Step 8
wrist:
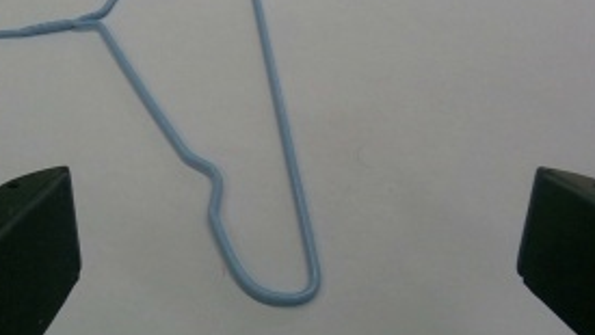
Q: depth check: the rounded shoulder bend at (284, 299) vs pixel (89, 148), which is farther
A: pixel (89, 148)
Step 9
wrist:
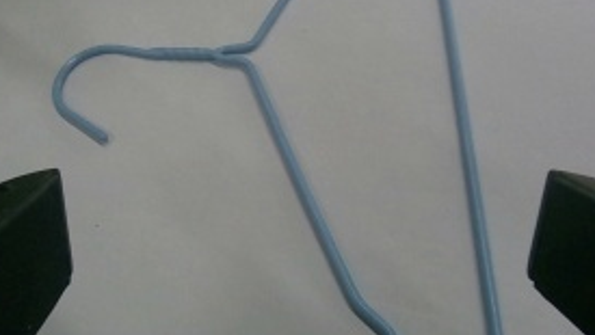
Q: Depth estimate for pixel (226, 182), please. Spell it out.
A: eight inches
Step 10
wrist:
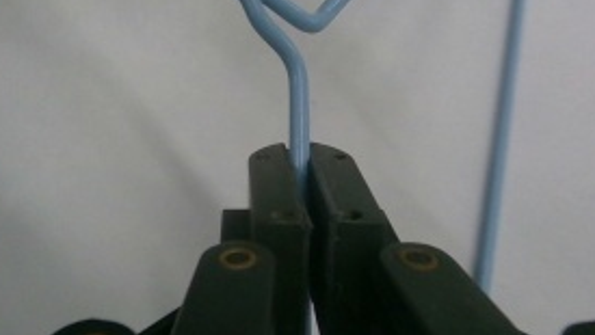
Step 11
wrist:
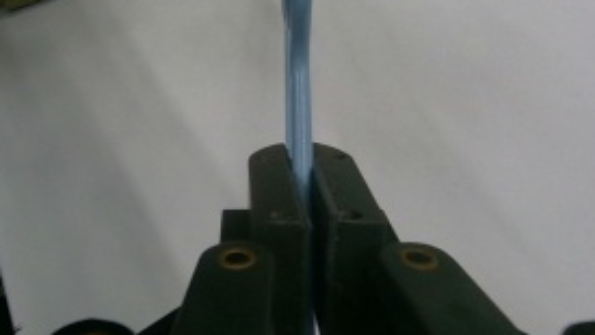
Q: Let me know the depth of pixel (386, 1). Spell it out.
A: thirteen inches
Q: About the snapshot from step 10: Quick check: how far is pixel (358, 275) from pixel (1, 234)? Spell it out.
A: four inches
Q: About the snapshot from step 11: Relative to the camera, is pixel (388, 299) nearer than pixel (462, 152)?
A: yes
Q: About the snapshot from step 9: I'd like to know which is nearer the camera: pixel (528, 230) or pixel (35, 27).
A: pixel (528, 230)
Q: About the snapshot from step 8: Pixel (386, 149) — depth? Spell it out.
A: nine inches
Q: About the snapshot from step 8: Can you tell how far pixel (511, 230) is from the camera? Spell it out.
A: eight inches
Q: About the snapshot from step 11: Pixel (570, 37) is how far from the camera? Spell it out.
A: twelve inches
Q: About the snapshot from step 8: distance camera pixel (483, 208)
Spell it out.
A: eight inches
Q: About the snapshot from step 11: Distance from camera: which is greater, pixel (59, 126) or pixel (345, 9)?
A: pixel (345, 9)
